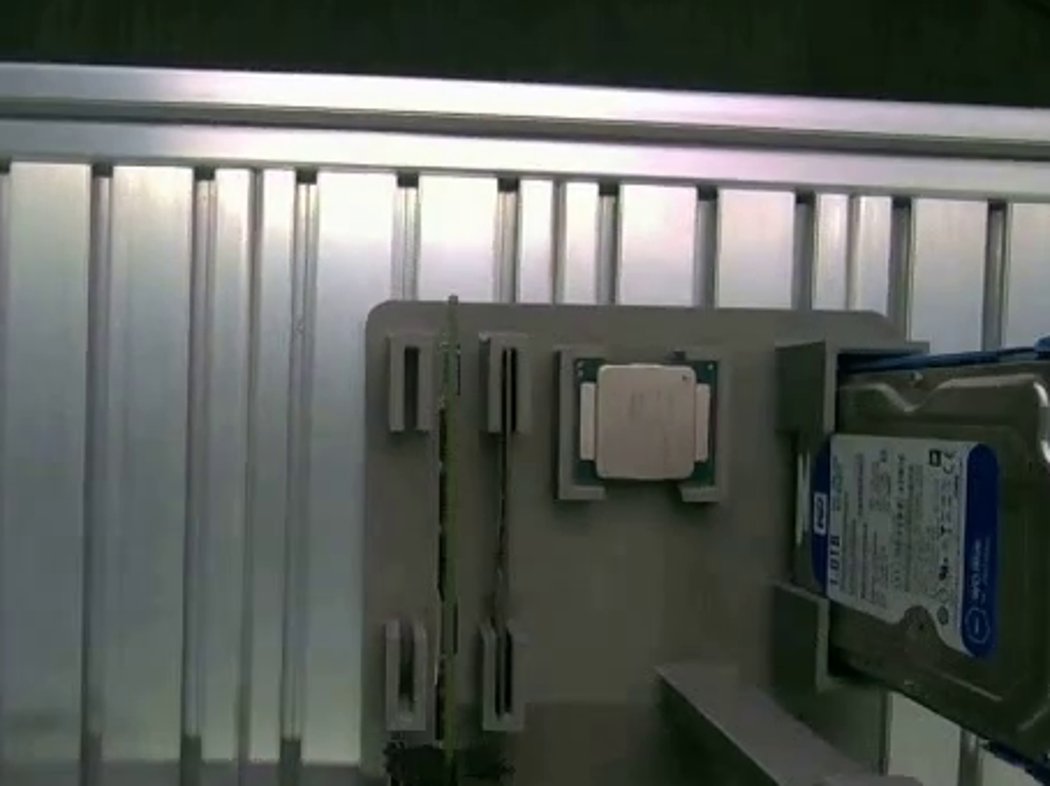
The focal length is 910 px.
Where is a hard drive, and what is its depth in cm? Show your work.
Position in the image: (972, 539)
Opposite edges: (973, 357), (973, 729)
Apparent span = 729 − 357 = 372 px
Real span ≈ 10.3 cm
Distance = focal length × real span / apparent span = 910 × 10.3 / 372 = 25.2 cm
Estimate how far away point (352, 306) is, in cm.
35.8
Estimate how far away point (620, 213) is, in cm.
36.1
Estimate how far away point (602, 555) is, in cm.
35.6
